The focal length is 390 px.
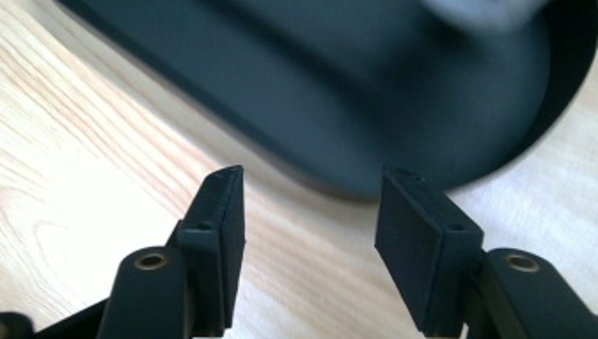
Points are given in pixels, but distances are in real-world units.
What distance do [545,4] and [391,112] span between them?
86 mm

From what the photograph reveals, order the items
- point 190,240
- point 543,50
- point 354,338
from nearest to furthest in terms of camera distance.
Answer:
point 190,240
point 354,338
point 543,50

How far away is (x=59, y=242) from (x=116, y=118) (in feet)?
0.215

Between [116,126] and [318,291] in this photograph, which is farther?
[116,126]

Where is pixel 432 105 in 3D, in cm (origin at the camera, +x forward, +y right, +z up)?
(17.9, 6.0, 2.9)

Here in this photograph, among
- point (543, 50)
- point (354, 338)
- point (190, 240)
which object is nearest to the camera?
point (190, 240)

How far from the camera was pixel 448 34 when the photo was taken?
18.6 centimetres

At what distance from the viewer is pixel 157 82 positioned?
19.1 centimetres

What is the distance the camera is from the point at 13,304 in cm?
17.0

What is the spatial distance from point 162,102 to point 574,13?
19.2 centimetres

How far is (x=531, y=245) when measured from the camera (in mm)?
164

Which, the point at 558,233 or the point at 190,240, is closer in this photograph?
the point at 190,240

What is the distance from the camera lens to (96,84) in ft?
0.635

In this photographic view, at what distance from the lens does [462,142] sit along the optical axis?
0.573ft

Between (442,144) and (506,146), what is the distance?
0.027m

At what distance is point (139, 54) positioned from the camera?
194 millimetres

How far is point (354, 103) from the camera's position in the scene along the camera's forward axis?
18.1 centimetres

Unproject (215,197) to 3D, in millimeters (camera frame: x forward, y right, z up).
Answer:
(89, -19, -7)

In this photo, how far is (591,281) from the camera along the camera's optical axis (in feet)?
0.523

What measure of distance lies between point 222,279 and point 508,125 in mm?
151

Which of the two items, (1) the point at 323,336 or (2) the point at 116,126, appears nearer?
(1) the point at 323,336

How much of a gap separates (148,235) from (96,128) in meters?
0.061

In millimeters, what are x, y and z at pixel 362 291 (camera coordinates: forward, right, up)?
(163, 27, -52)
